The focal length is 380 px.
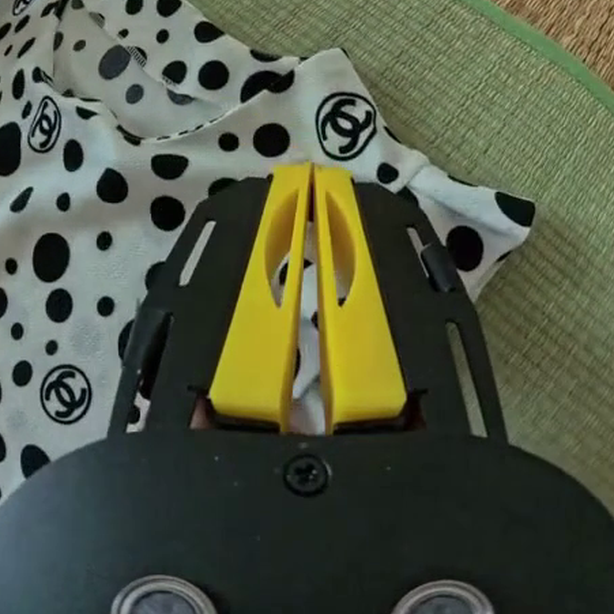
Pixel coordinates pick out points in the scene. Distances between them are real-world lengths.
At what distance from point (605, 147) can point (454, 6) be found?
0.127m

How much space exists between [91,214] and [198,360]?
0.174 metres

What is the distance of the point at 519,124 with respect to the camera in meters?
0.171

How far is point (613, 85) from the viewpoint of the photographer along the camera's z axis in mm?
162

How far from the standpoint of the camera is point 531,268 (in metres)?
0.174

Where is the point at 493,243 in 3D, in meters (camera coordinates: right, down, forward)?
(0.083, -0.024, 0.157)

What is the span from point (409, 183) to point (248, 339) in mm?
119

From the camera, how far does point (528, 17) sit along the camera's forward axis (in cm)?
16.7

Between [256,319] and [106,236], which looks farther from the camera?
[106,236]

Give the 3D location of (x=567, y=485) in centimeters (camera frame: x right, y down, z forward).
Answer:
(4.1, 3.2, 5.3)

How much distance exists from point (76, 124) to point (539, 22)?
0.304m

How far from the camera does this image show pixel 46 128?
0.644 feet

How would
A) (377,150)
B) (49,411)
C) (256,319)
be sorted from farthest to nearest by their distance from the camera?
(49,411), (377,150), (256,319)

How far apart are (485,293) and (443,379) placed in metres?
0.125

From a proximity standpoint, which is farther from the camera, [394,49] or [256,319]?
[394,49]

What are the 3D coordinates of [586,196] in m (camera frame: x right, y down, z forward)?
(0.152, -0.048, 0.168)

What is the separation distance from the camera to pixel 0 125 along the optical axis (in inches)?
8.18

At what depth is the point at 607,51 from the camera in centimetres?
16.0

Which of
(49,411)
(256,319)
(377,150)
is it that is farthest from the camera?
(49,411)

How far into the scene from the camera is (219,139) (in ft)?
0.604

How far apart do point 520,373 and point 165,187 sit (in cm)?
20.7

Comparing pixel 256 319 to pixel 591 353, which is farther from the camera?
pixel 591 353

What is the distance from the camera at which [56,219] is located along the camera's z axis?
0.661 ft
